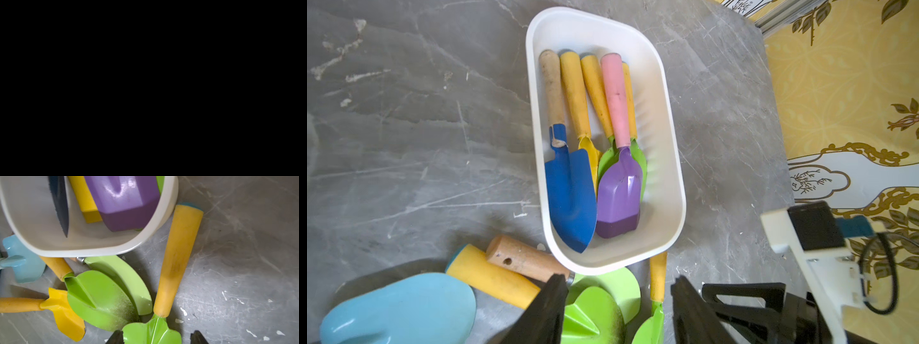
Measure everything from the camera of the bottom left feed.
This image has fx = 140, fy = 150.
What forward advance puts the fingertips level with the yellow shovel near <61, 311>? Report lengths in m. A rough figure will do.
About 0.11m.

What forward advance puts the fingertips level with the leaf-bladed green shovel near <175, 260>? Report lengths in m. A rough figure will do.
About 0.05m.

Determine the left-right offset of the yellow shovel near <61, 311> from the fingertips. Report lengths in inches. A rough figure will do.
Left 6in.

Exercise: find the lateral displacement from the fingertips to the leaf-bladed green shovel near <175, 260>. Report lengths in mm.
Right 18mm.

